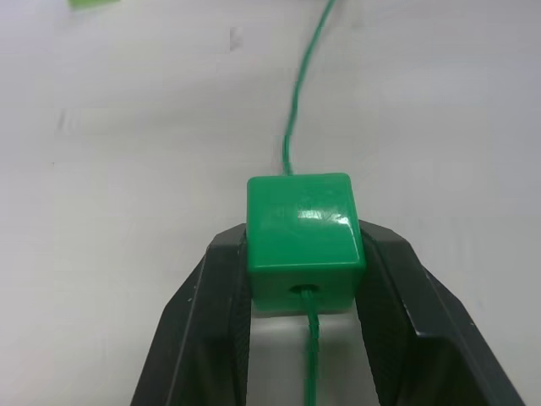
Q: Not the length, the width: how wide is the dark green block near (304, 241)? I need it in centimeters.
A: 2.6 cm
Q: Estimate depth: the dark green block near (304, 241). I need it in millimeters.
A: 79 mm
